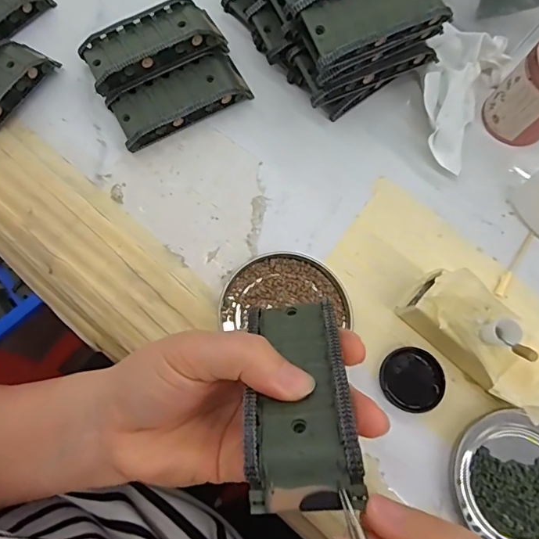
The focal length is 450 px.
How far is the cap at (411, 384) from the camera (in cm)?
26.4
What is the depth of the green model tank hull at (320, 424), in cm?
19.5
